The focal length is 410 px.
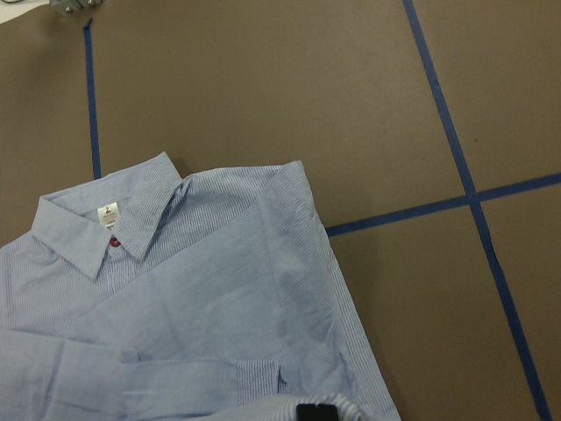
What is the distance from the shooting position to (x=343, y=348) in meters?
0.379

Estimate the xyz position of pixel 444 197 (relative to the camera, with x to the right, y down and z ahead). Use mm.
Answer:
(161, -11, 399)

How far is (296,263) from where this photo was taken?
1.299 ft

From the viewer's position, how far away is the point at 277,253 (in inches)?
15.99

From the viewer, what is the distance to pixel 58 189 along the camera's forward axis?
0.483 meters

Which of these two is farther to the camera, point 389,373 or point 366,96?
point 366,96

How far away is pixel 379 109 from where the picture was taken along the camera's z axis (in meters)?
0.435

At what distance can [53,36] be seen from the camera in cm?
54.6

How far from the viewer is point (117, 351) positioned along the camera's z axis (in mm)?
410

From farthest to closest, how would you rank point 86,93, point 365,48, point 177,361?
point 86,93, point 365,48, point 177,361

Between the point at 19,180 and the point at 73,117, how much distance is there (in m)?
0.101

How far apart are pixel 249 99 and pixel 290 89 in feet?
0.160

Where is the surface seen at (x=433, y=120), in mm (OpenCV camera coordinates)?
(157, -92, 420)

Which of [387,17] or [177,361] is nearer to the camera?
[177,361]

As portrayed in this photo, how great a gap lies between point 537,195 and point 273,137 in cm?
26.8

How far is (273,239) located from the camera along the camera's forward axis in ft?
1.336

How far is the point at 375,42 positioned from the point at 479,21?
4.41 inches

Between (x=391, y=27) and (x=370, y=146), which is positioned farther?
(x=391, y=27)

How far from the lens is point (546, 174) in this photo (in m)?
0.387

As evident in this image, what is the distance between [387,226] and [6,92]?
0.520 meters

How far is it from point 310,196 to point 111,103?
0.288m

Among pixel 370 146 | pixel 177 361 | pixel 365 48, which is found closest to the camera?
pixel 177 361

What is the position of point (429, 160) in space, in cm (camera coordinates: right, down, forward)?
(14.9, -5.0, 41.1)
